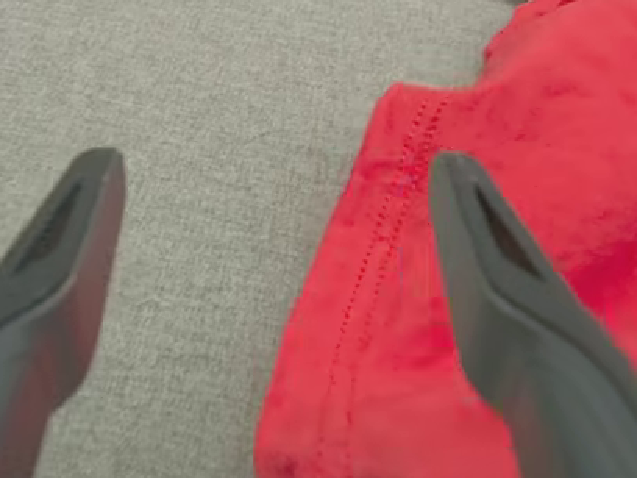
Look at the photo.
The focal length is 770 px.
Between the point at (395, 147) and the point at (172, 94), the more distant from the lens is the point at (172, 94).
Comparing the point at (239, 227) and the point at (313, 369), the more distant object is the point at (239, 227).
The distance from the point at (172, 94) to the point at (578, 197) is 126 millimetres.
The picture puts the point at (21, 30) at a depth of 253 millimetres.
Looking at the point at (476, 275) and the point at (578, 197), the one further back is the point at (578, 197).
